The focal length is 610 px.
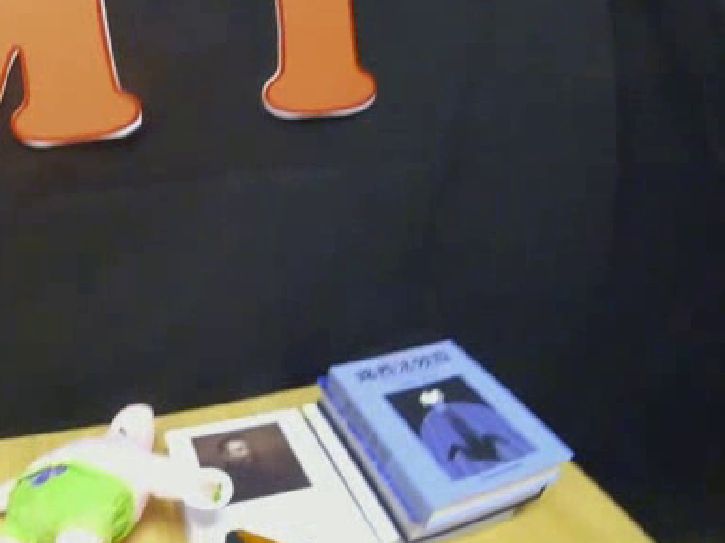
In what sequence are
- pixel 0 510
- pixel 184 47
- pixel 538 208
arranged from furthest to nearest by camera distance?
pixel 538 208, pixel 184 47, pixel 0 510

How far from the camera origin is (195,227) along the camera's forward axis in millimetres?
728

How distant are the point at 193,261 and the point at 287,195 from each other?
152 millimetres

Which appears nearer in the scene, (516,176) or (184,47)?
(184,47)

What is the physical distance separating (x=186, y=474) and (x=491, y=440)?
0.944 ft

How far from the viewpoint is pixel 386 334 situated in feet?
3.051

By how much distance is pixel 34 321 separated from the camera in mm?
673

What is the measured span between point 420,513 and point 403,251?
0.468 meters

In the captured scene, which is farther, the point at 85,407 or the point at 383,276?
the point at 383,276

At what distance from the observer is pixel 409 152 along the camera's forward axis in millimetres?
833

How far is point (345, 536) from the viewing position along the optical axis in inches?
20.38

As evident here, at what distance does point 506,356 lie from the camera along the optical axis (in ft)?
3.506

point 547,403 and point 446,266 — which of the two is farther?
point 547,403

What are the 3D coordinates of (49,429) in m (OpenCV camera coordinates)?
(-0.415, 0.256, 0.737)

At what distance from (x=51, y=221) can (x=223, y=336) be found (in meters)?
0.290

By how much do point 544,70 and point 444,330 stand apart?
1.596ft

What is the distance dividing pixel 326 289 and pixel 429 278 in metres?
0.171

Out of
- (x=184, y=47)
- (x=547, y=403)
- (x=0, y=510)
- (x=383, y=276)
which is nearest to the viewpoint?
(x=0, y=510)

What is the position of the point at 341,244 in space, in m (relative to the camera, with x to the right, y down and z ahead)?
(-0.027, -0.041, 0.835)

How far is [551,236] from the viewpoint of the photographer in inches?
39.86

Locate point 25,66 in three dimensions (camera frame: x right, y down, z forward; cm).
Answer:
(-34.2, -26.6, 56.1)

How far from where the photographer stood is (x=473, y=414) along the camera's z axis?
601mm

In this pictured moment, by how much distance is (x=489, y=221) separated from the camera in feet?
3.088
